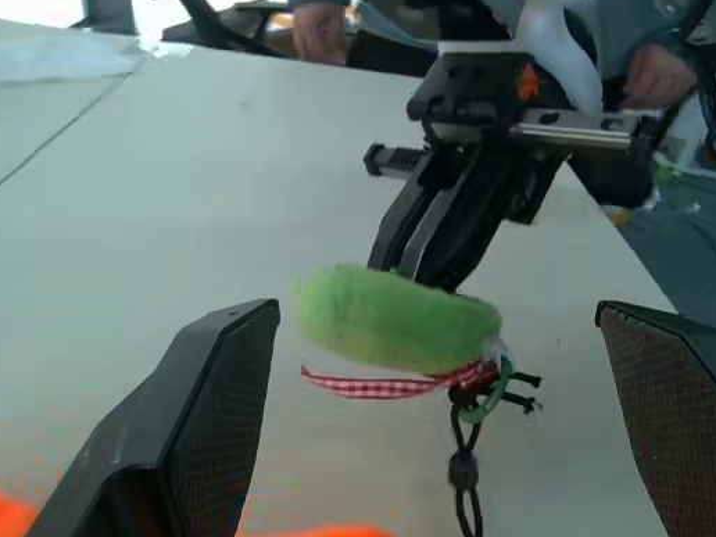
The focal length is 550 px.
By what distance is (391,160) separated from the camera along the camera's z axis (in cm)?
23.8

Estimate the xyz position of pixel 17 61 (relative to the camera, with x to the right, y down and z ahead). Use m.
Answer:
(-0.299, -0.182, 0.489)

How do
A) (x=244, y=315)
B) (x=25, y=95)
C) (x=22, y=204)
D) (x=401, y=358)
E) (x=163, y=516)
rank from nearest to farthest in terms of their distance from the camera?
(x=163, y=516), (x=244, y=315), (x=401, y=358), (x=22, y=204), (x=25, y=95)

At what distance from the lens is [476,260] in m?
0.186

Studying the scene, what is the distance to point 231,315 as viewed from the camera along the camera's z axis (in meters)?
0.090

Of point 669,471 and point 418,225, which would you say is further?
point 418,225

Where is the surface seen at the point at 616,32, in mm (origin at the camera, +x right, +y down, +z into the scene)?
(113, -104, 231)

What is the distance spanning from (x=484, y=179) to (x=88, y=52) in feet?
1.640

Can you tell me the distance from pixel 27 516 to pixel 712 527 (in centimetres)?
15.1

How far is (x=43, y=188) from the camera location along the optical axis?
326 mm

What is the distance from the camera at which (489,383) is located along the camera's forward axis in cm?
15.7

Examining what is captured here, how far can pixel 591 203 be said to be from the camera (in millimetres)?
410

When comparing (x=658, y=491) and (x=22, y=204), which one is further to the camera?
(x=22, y=204)

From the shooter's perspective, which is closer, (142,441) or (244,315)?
(142,441)

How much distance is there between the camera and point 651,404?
8.1 cm

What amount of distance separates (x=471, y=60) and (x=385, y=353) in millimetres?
119

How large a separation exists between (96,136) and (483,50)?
0.303 m

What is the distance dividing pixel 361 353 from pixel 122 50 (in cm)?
54.0

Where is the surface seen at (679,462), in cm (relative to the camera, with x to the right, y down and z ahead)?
(4.5, 2.7, 7.2)

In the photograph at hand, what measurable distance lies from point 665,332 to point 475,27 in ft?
0.455

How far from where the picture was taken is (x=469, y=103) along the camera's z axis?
7.41 inches

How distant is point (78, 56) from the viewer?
1.728ft

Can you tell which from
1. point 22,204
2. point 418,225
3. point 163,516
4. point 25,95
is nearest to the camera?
point 163,516
